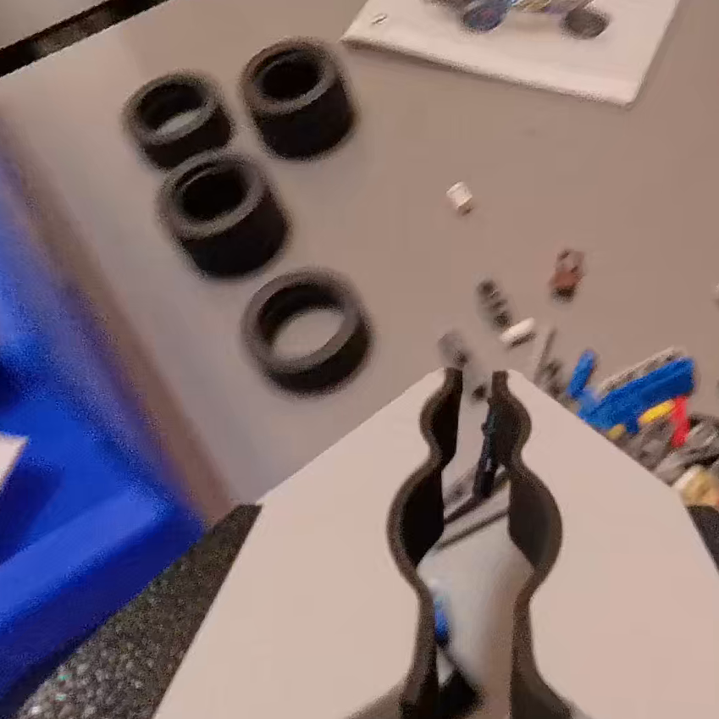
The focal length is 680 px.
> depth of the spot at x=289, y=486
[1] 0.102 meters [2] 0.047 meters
1
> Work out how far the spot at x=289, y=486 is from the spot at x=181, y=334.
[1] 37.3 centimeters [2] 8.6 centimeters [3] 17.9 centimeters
3
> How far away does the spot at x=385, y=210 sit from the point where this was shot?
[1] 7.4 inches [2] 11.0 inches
2
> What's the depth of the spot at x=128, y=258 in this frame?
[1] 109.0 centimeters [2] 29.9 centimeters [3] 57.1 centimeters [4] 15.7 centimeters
2
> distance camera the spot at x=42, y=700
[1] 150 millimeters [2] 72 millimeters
2
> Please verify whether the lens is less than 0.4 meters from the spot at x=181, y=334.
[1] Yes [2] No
1
